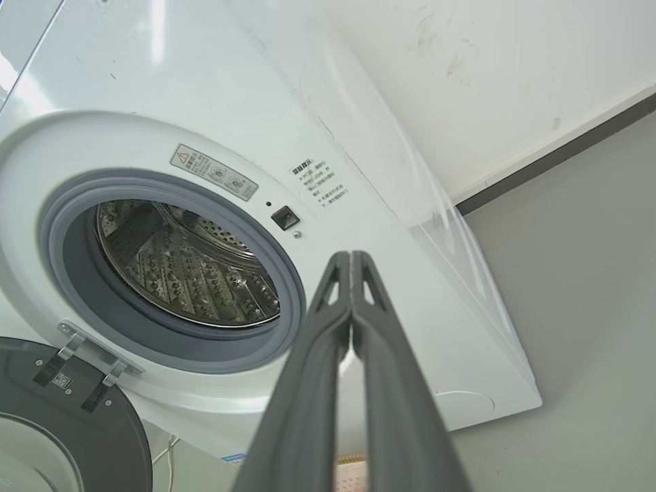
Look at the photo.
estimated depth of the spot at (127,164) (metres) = 0.342
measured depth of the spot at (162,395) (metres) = 0.588
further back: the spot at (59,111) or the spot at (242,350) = spot at (242,350)
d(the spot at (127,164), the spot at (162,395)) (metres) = 0.426
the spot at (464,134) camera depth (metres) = 0.844
